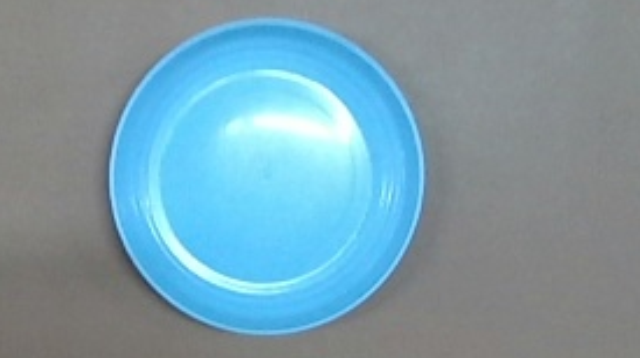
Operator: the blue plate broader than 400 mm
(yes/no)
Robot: no
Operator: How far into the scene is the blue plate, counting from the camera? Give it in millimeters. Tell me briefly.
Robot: The depth is 583 mm.
